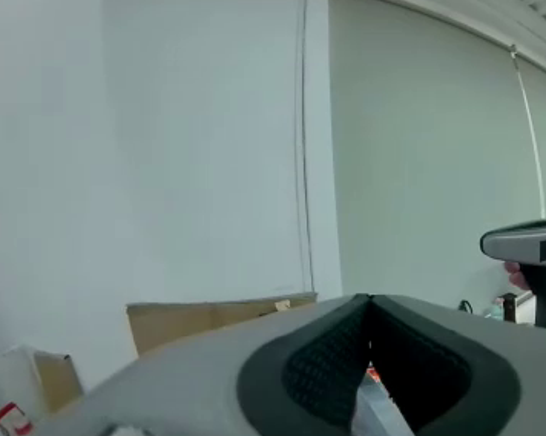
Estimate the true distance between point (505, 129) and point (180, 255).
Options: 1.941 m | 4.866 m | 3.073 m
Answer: 1.941 m
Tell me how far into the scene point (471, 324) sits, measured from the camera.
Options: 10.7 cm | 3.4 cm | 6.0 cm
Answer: 6.0 cm
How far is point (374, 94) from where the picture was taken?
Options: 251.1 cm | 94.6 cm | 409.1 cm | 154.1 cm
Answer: 94.6 cm
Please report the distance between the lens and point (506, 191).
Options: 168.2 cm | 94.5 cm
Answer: 94.5 cm
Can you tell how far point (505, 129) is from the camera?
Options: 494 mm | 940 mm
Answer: 940 mm
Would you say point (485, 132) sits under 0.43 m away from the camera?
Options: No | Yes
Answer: No
